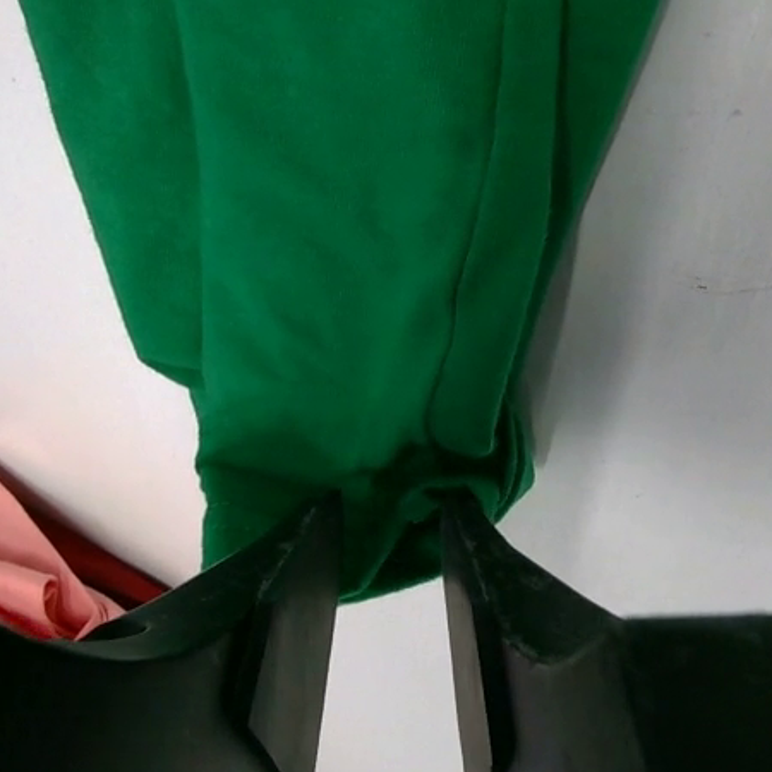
Compute the distance along the gripper's forward axis from the finger tips to the green cloth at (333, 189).
=> around 2.5 cm
Give me the side offset to the green cloth, measured from the fingertips.
=> 0.8 cm to the left
